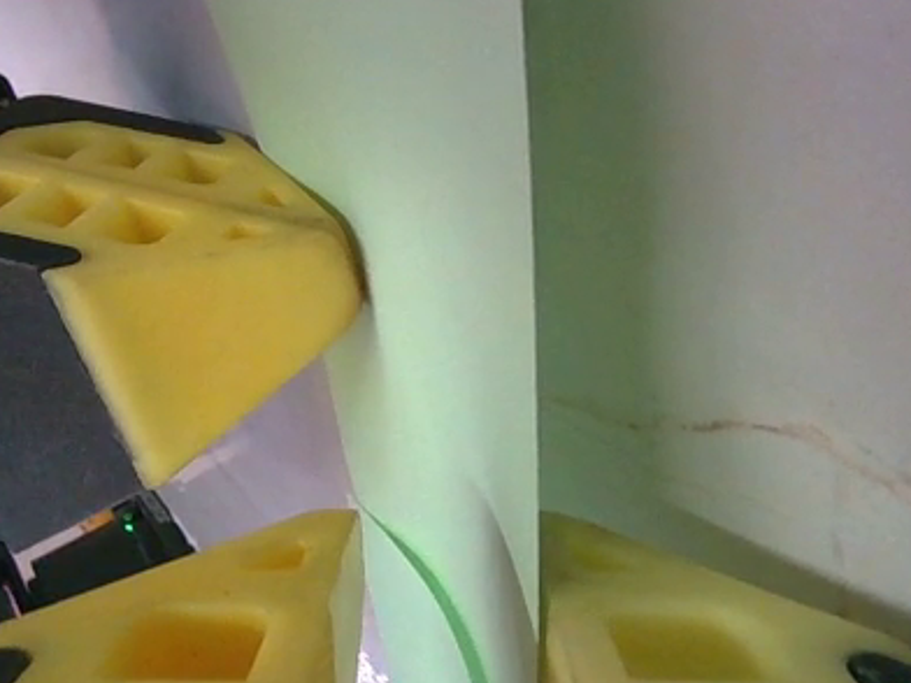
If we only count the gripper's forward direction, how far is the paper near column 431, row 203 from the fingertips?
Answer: The paper near column 431, row 203: 24 mm.
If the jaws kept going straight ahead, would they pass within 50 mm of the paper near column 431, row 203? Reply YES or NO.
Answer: YES
